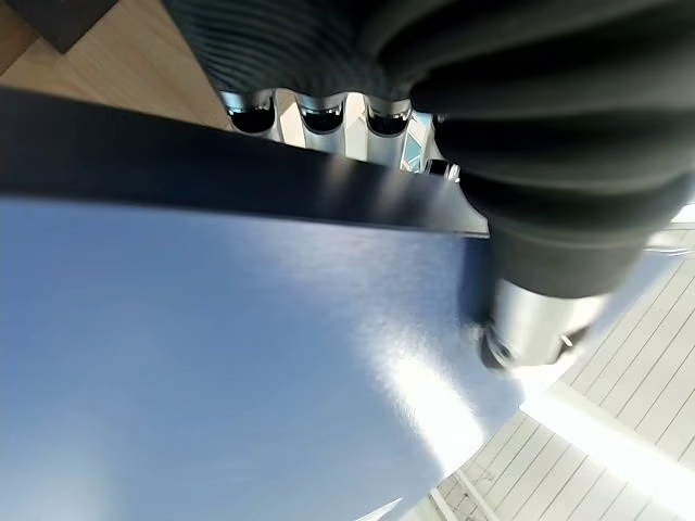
the spot at (295, 282) distance to camera = 2.8 in
the spot at (80, 499) depth (from camera) = 3.2 in
more distant: the spot at (320, 21) or the spot at (207, 428) = The spot at (207, 428)
depth to the spot at (349, 72) = 2.9 in
est. distance the spot at (207, 428) to the spot at (295, 282) = 1.9 in
the spot at (217, 389) / the spot at (278, 284) distance = 1.2 in
est. distance the spot at (80, 499) to the spot at (349, 72) = 4.7 in
